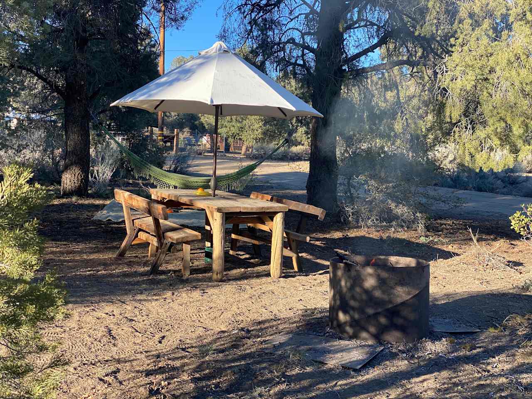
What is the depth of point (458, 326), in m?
4.32
